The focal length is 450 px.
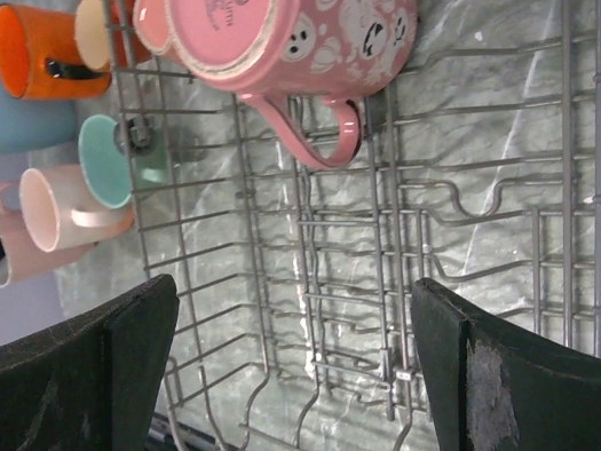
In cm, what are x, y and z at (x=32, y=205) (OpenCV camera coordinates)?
(-29.3, -2.2, 49.5)

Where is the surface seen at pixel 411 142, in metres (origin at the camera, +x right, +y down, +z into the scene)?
(0.071, -0.053, 0.289)

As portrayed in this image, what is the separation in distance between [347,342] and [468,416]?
26.3 centimetres

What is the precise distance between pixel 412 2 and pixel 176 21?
0.435 ft

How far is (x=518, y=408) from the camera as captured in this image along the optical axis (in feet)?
0.242

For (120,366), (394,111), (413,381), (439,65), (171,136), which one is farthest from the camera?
(171,136)

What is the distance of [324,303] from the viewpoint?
1.184ft

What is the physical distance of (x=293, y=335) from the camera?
391 mm

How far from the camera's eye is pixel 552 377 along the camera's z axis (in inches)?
2.55

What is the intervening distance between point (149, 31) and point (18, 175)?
1.776 feet

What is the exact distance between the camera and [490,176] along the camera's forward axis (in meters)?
0.261

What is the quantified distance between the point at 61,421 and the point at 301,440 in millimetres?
380

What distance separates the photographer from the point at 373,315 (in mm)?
333

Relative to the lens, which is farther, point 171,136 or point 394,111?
point 171,136

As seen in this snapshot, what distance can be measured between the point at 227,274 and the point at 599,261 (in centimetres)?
30.5

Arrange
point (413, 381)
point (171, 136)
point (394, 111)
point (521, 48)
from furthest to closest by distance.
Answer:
1. point (171, 136)
2. point (413, 381)
3. point (394, 111)
4. point (521, 48)

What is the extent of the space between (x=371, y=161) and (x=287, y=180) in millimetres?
85

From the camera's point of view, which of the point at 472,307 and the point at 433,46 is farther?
the point at 433,46

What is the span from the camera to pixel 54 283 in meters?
0.729

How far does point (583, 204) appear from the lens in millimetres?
234

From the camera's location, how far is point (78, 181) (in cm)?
46.1

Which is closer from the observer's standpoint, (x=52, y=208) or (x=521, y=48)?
(x=521, y=48)

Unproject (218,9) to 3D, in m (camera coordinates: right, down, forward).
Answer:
(-0.038, -0.099, 0.207)
